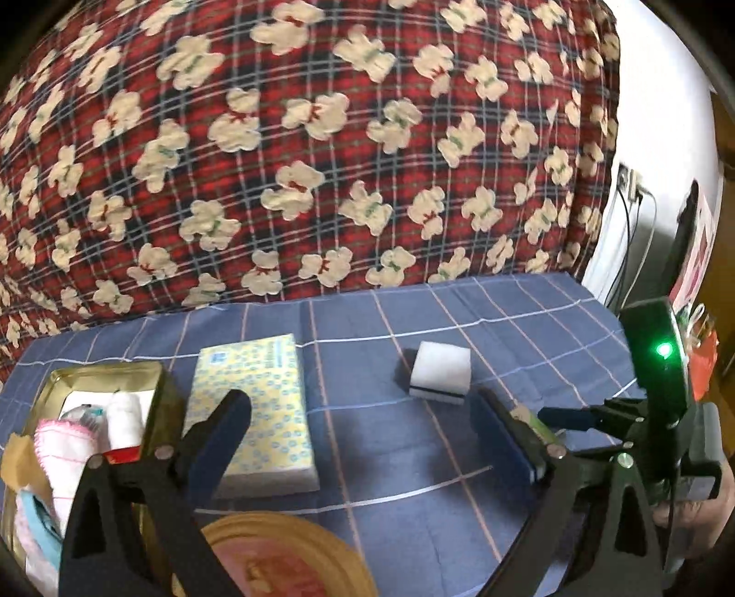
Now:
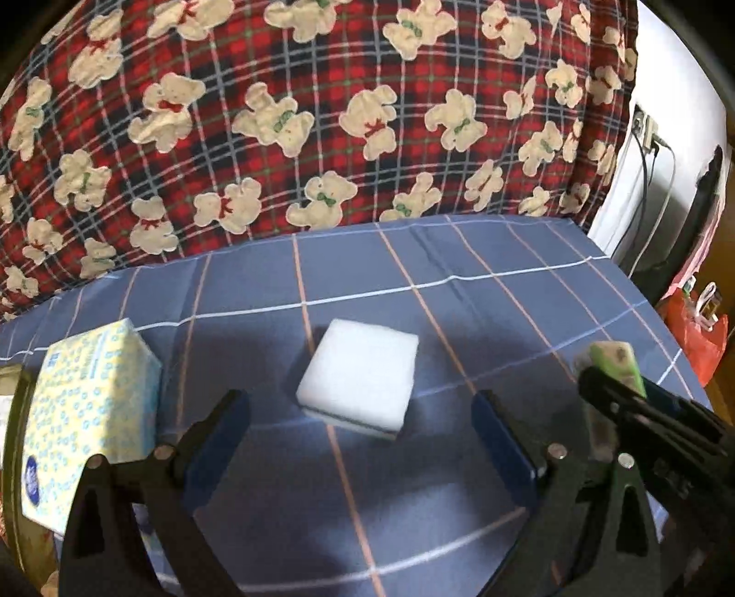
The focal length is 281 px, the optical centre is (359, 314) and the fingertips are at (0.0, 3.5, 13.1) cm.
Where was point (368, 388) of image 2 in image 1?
[449, 375]
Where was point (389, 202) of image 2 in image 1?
[435, 269]
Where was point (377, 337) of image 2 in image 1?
[449, 349]
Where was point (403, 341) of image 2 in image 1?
[463, 352]
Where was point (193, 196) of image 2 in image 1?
[302, 255]
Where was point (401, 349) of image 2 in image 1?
[463, 356]
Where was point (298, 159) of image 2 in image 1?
[379, 237]
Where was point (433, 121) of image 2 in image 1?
[467, 211]
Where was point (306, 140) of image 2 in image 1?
[386, 224]
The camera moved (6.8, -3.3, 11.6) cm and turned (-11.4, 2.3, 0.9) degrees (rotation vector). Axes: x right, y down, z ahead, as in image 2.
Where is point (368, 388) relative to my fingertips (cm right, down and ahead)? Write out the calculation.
Same point in image 1: (449, 375)
Lens distortion: small
Without the rotation = (449, 375) rotated by (11.4, -2.3, -0.9) degrees = (435, 317)
Disparity in y = 317 − 388 = -71 px
Pixels from centre = 317 − 314 = 3 px
Depth = (focal length × move down − pixels from centre × move ahead) ÷ disparity = (281 × (-3.3) − 3 × 11.6) ÷ (-71) = (-927.3 − 34.8) ÷ (-71) = -962.1 ÷ (-71) = 13.6 cm
Right of the camera = (x − centre x) × depth ÷ focal length = (368 − 359) × 13.6 ÷ 281 = 0.4 cm
Down from the camera = (y − centre y) × depth ÷ focal length = (388 − 314) × 13.6 ÷ 281 = 3.6 cm
From the fingertips = (right, down, depth) − fingertips = (0.4, 3.6, 13.6) − (0.0, 3.5, 13.1) = (0.4, 0.1, 0.5) cm
Between the fingers? yes
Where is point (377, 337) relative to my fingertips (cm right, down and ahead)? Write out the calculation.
Same point in image 1: (449, 349)
Lens distortion: too large to triangulate
Estimated depth ≈ 15.6 cm
Right of the camera = (x − centre x) × depth ÷ focal length = (377 − 359) × 15.6 ÷ 281 = 1.0 cm
Down from the camera = (y − centre y) × depth ÷ focal length = (337 − 314) × 15.6 ÷ 281 = 1.3 cm
From the fingertips = (right, down, depth) − fingertips = (1.0, 1.3, 15.6) − (0.0, 3.5, 13.1) = (1.0, -2.2, 2.5) cm
Between the fingers? no
